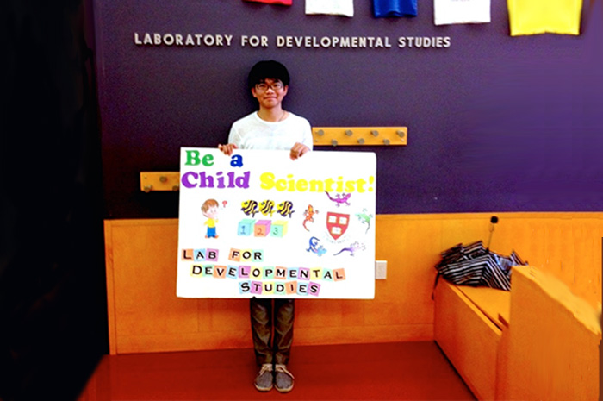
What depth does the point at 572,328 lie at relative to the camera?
1.15 metres

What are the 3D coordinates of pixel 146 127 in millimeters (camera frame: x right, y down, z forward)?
(-725, -343, 2139)

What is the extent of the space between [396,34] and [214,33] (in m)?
0.86

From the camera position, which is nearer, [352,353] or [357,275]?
[357,275]

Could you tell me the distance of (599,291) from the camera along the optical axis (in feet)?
3.15

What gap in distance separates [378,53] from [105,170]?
141 centimetres

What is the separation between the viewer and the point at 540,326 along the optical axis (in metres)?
1.31

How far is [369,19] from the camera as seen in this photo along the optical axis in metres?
2.15

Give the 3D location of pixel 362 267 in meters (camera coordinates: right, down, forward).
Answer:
(0.25, 0.28, 1.90)

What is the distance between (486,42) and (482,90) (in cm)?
23

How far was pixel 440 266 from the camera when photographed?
2279mm

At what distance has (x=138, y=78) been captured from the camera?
210 centimetres

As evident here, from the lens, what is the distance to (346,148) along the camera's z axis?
224cm

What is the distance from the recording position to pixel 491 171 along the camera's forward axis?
7.50ft

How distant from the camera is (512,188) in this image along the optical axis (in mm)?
2312

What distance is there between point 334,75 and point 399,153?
19.5 inches

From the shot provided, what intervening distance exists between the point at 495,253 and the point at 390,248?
518 millimetres

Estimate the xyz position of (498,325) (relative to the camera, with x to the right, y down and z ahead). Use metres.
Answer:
(0.75, 0.48, 1.74)

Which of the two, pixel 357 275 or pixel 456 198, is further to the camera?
pixel 456 198

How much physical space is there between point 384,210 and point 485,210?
52 cm
